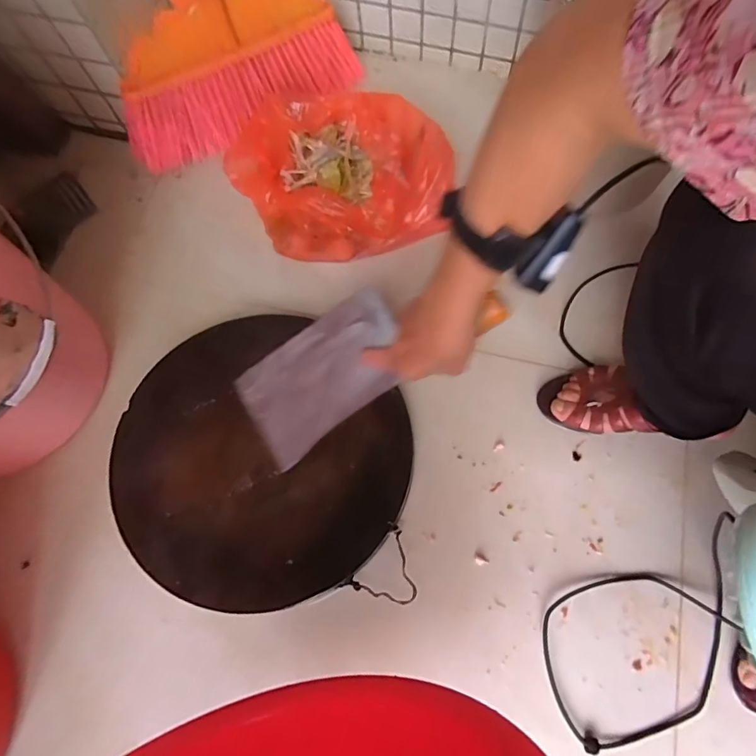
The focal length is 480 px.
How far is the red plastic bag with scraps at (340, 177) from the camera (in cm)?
65.0
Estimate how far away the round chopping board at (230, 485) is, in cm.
53.9
